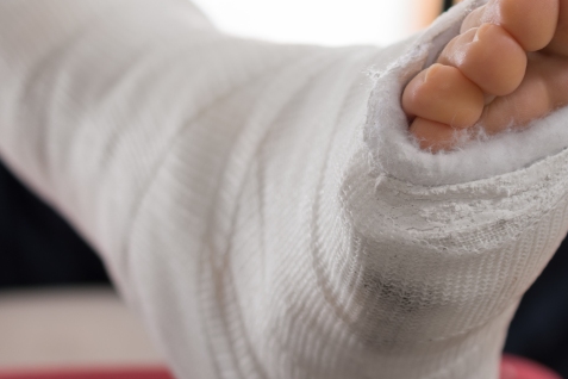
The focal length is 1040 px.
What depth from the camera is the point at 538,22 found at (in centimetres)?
30

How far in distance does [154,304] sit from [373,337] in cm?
16

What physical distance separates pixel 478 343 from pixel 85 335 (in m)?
0.45

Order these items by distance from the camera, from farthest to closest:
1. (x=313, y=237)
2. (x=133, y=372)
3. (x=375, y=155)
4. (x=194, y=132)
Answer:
(x=133, y=372) > (x=194, y=132) > (x=313, y=237) > (x=375, y=155)

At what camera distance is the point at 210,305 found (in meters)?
0.44

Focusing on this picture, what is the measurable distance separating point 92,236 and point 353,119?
241 mm

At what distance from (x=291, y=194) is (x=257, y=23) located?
1794mm

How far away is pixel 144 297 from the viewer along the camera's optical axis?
0.49 m

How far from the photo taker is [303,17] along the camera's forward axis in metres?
2.19

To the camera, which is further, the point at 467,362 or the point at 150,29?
the point at 150,29

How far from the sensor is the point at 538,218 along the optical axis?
316mm

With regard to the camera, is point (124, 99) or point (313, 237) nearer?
point (313, 237)

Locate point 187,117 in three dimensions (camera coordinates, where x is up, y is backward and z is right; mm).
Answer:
(32, -467, -43)

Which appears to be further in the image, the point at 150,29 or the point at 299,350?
the point at 150,29

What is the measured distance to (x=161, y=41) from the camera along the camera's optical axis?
501 mm

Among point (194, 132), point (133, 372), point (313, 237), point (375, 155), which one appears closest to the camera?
point (375, 155)

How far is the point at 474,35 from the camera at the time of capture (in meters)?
0.31

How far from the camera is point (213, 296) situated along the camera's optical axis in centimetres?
44

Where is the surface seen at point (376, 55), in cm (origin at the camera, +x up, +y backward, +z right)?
(5, -38, 3)

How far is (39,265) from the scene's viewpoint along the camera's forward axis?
2.84 feet

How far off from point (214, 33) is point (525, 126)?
0.74ft

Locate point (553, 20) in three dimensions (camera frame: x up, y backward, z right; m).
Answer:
(0.05, -0.30, 0.08)

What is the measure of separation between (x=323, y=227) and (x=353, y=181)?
0.04m
